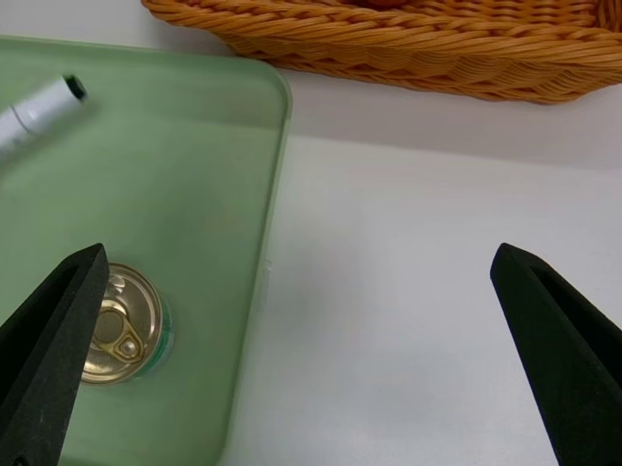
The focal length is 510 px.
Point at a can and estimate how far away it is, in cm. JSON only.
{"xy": [131, 342], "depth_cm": 26.4}
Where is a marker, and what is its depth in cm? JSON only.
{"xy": [28, 119], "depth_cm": 29.0}
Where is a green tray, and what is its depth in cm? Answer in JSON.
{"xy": [145, 181], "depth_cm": 32.3}
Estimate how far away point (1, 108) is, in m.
0.347
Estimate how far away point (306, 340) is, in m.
0.291
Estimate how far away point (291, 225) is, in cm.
30.9
